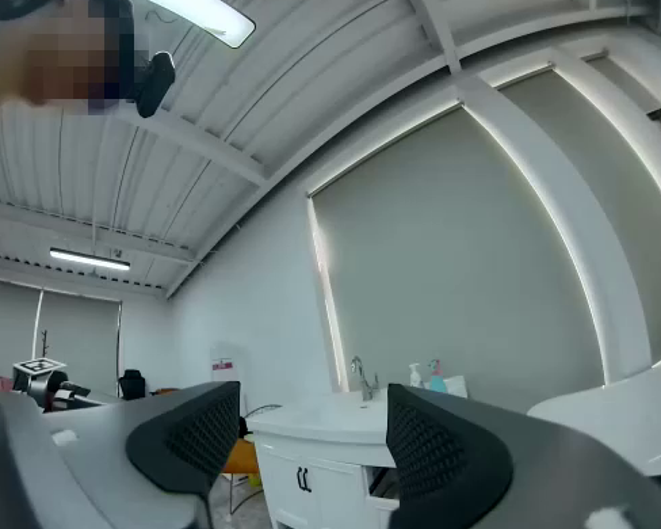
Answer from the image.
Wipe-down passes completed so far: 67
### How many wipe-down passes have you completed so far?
I have completed 67 wipe-down passes so far.

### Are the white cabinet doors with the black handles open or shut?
Shut

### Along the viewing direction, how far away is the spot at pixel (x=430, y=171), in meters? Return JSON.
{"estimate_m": 1.37}

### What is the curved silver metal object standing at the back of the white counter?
A faucet

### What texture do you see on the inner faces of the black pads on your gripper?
A raised, bumpy grid

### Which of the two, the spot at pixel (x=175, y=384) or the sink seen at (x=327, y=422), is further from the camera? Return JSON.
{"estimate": "spot at pixel (x=175, y=384)"}

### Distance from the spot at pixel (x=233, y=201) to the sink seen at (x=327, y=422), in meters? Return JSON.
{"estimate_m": 2.40}

